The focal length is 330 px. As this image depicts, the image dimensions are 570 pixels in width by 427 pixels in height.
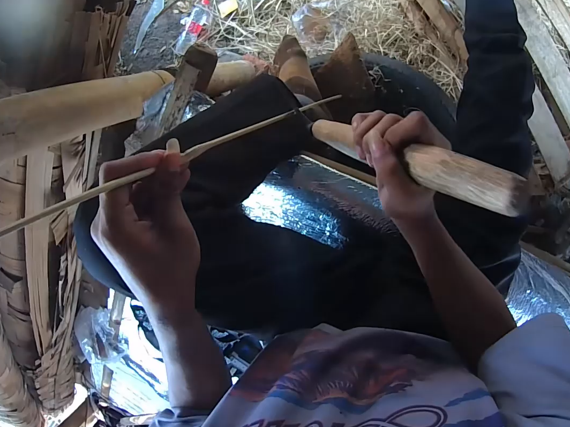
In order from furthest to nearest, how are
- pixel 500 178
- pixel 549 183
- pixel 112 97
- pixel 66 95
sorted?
pixel 549 183
pixel 112 97
pixel 66 95
pixel 500 178

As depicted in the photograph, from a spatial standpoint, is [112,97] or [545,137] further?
[545,137]

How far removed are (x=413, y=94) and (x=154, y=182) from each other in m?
0.564

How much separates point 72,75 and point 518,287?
0.866 meters

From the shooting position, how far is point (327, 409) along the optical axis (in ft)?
0.794

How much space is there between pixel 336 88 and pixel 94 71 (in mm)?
451

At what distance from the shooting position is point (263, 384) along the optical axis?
296 mm

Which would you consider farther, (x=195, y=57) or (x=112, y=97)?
(x=195, y=57)

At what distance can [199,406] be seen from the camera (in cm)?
31.7

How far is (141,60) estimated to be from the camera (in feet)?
3.666

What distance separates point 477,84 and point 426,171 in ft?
1.015

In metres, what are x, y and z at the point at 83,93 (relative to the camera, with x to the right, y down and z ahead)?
(-0.289, -0.159, 0.381)

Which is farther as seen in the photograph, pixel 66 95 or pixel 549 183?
pixel 549 183

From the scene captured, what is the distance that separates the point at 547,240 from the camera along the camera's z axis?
2.777 feet

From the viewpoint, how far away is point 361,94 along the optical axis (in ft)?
1.935

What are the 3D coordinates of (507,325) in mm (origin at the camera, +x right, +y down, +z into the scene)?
(251, 140, 301)

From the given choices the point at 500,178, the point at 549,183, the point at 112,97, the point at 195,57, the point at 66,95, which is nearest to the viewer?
the point at 500,178

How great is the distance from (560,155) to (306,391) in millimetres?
712

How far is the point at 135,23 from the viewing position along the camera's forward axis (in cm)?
108.1

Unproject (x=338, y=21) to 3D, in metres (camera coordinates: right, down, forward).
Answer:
(0.151, -0.538, 0.806)

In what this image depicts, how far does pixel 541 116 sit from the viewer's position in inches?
21.00

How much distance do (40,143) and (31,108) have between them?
57 mm

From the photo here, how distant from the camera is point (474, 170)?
0.641 ft
